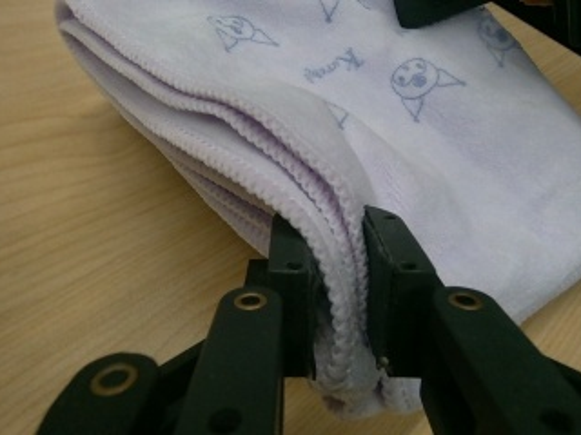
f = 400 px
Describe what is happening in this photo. A dark gripper is pinching the edge of a folded, pale lavender cloth with small blue cartoon drawings on it. The cloth rests on a light wood-grain surface. Part of another dark object is visible at the top right.
Is pixel column 173, row 294 or is the towel seen at column 452, row 136 the farther one from the camera? The towel seen at column 452, row 136
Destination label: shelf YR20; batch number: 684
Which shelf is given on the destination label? Shelf YR20
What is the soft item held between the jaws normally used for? Drying or wiping things
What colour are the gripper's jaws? The gripper's jaws are black.
what's the real distance the towel seen at column 452, row 136 to pixel column 13, row 417 0.178 m
